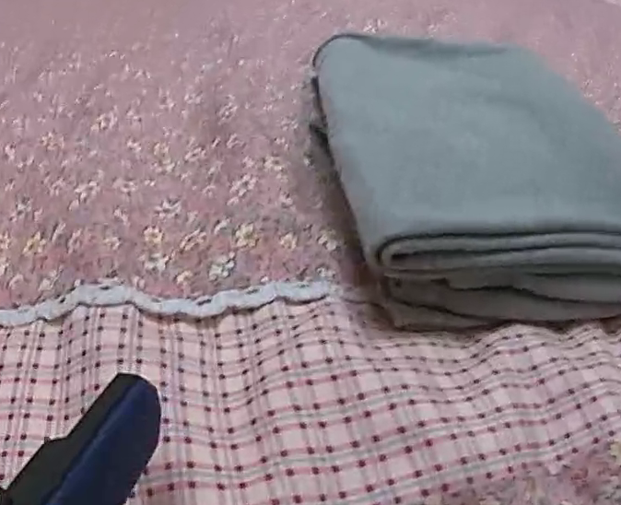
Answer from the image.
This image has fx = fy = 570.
Operator: For this image, determine the depth of the spot at pixel (x=483, y=292). Give it in inches.
Robot: 6.4 in.
Operator: Would you say the pink bedspread located at (x=46, y=161) is behind the spot at pixel (x=237, y=295), depth-wise, from the camera's view? Reply YES or NO.
Robot: YES.
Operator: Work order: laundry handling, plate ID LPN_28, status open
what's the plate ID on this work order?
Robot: The plate ID is LPN_28.
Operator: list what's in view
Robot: folded cloth, patterned bedding, gripper finger
Operator: The spot at pixel (x=310, y=168) from the pink bedspread located at (x=46, y=161), distance? Give it in inches.
Robot: 4.6 in.
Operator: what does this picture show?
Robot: A folded grey cloth sits on a pink bedspread with floral and checked sections split by a white trim, with a dark gripper finger at the lower left.
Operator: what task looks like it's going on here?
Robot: Looks like folding or handling laundry on a bed, though the exact step isn't clear.
